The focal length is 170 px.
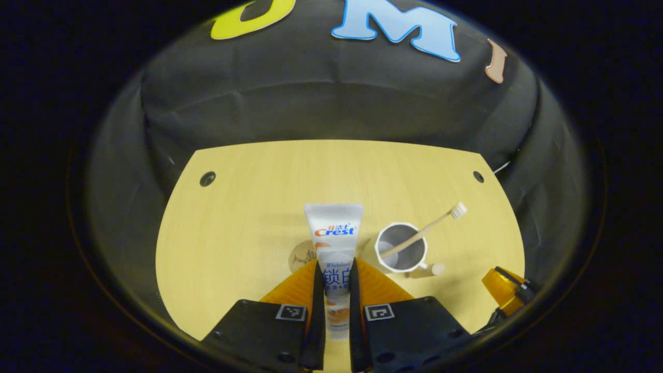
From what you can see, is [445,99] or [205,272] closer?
[205,272]

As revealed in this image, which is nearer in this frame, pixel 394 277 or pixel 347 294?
pixel 347 294

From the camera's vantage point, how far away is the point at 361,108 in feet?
1.34

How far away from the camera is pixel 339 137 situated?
1.650 feet

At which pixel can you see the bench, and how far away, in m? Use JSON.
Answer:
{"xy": [248, 217], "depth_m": 0.299}

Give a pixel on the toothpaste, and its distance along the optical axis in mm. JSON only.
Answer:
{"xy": [334, 243], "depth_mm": 104}

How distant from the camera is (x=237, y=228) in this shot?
28.2 cm

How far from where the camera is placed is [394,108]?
41.0cm

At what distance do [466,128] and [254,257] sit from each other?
785 millimetres

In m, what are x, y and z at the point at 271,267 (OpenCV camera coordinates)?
(-0.109, 0.158, 0.251)

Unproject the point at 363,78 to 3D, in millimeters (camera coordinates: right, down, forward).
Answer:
(78, -320, 327)

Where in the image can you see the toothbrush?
[430, 228]

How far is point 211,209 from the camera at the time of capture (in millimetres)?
300

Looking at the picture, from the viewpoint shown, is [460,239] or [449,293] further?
[460,239]

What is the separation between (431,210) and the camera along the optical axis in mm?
313

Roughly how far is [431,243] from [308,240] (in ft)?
0.78

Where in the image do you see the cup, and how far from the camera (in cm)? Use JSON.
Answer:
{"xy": [400, 247], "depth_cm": 21.2}

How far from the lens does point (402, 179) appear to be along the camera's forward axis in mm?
362

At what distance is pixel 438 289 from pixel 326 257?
0.979 ft

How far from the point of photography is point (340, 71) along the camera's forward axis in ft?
1.01

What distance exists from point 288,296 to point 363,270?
0.06 m
